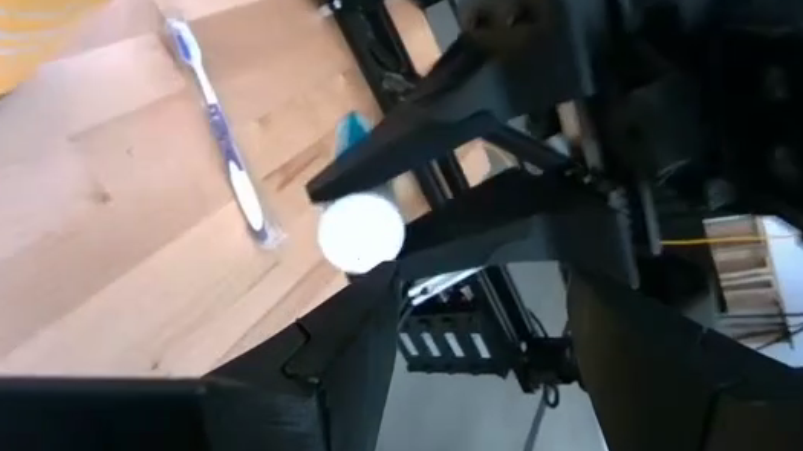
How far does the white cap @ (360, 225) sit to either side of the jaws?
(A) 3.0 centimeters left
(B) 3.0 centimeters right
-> A
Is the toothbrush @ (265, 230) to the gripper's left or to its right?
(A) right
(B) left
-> B
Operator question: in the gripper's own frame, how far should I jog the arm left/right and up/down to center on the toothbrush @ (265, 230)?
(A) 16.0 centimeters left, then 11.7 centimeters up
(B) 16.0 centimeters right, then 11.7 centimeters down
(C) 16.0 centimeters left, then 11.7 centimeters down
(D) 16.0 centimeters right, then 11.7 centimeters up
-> C
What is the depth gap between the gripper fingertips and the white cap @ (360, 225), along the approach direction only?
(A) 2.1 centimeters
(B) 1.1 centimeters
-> A
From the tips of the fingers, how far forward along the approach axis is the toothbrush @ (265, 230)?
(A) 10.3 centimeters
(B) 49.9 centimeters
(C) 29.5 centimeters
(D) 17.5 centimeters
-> C
